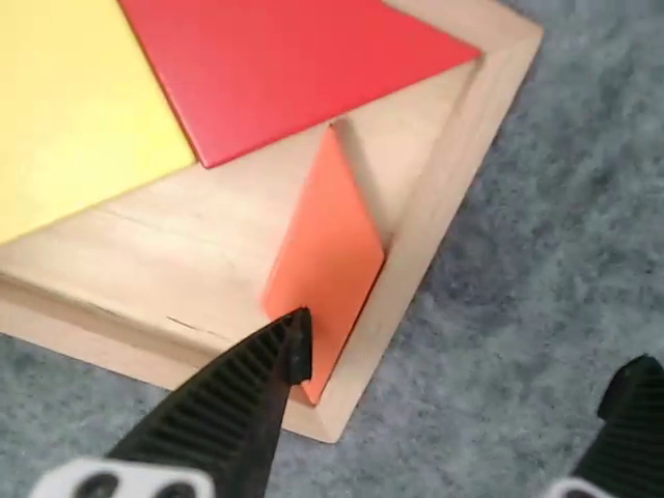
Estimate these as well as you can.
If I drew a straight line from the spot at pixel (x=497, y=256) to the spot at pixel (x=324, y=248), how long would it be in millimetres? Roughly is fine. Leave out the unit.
49

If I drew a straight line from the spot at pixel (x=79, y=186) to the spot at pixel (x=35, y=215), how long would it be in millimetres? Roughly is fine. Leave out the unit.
14

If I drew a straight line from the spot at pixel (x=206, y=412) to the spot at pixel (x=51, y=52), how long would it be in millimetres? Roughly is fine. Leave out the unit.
88

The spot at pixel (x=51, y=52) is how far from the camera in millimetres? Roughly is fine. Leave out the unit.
107

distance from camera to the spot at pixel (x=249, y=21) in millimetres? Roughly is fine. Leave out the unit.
107

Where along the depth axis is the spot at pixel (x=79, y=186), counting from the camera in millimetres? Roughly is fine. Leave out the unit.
118

